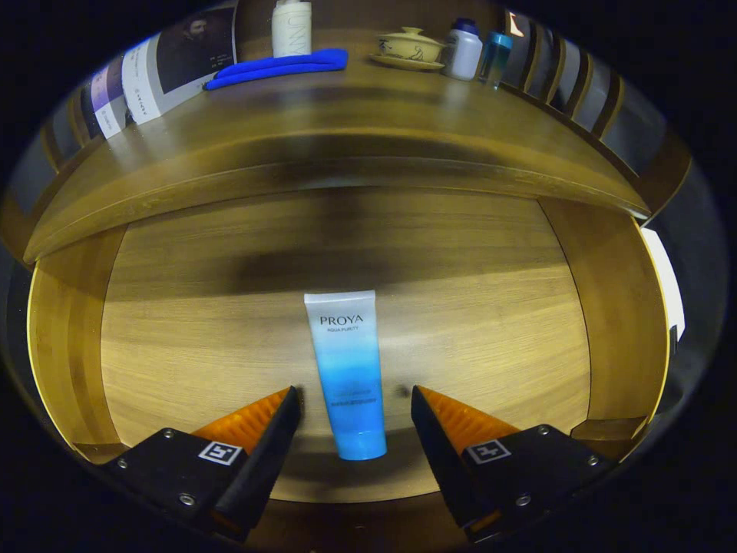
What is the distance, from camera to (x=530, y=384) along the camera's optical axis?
0.523ft

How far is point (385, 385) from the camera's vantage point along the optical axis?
155mm

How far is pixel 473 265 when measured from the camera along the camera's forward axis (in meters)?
0.195

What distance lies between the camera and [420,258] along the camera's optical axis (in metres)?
0.193

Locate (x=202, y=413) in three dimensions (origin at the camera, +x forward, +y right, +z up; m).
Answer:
(0.129, -0.123, -0.116)

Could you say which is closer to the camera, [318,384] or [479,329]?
[318,384]

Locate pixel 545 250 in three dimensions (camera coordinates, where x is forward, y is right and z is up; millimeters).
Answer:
(211, 182, 32)

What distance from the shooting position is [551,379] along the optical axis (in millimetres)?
161

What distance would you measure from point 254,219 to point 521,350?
0.257m

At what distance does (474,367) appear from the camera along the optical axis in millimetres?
163

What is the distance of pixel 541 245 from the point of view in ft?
0.700

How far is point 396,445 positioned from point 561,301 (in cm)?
20.7

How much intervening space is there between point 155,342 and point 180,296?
5.2 centimetres

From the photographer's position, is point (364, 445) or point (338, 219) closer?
point (364, 445)

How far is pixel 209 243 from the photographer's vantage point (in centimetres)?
18.3

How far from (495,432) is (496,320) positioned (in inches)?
4.52

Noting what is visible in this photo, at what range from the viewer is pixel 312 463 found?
126 millimetres

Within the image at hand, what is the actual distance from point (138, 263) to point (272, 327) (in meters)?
0.167

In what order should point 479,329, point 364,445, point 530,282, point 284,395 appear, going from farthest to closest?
point 530,282 → point 479,329 → point 284,395 → point 364,445

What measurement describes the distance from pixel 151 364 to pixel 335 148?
223 mm

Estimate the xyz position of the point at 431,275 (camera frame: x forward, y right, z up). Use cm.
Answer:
(18.8, 4.8, 0.1)

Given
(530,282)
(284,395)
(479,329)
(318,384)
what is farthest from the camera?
(530,282)

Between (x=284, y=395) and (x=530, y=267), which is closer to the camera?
(x=284, y=395)
